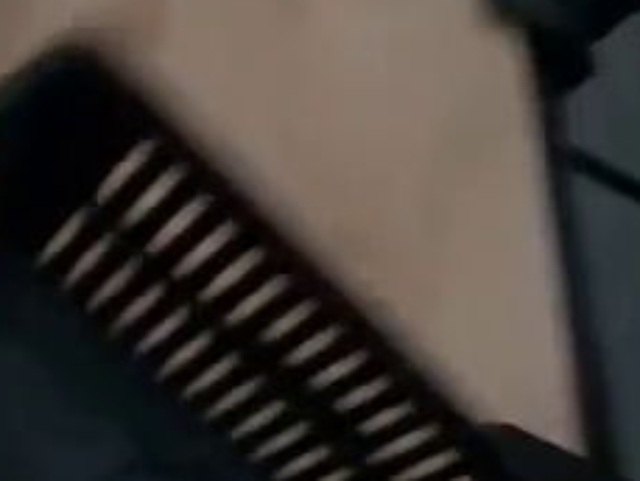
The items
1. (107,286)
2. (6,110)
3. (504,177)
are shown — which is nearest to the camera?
(6,110)

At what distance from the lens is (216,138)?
0.246 m

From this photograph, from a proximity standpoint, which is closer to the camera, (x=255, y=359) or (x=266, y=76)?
(x=255, y=359)

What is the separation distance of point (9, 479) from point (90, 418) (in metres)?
0.022

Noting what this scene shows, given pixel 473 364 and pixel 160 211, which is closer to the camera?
pixel 160 211

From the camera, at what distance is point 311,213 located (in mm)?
255

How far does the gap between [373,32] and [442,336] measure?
0.109 metres

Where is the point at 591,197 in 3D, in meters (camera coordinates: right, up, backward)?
(0.101, 0.015, -0.343)

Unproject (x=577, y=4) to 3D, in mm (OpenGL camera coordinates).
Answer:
(107, 98, -392)

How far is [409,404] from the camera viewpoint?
18.6cm

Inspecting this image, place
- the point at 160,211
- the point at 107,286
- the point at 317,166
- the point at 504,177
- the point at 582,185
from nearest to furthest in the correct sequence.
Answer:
the point at 160,211
the point at 107,286
the point at 317,166
the point at 504,177
the point at 582,185

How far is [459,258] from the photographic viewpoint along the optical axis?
0.285 m

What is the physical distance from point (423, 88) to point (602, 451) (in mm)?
133

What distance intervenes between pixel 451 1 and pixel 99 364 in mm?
215

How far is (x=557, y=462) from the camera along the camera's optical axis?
9.2 centimetres

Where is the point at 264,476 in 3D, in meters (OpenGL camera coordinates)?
(-0.013, -0.054, -0.201)

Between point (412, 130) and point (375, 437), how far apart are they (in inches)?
5.38

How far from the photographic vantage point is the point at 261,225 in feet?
0.562

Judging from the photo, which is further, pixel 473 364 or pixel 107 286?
pixel 473 364

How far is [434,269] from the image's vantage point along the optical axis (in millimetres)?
276

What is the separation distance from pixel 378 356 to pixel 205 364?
0.132 feet

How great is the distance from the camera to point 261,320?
0.182 meters

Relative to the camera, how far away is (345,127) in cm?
27.9
